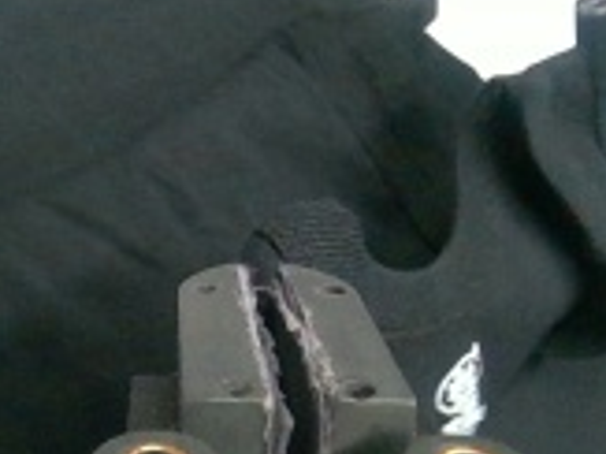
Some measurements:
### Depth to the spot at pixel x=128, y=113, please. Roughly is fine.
0.24 m

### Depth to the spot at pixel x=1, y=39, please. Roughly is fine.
0.23 m

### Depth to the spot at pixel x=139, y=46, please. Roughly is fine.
0.26 m

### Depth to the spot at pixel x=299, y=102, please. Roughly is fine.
0.28 m

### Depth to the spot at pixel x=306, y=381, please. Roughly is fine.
0.09 m

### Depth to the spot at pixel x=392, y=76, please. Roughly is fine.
0.31 m

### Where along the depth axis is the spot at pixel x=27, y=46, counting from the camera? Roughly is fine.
0.24 m

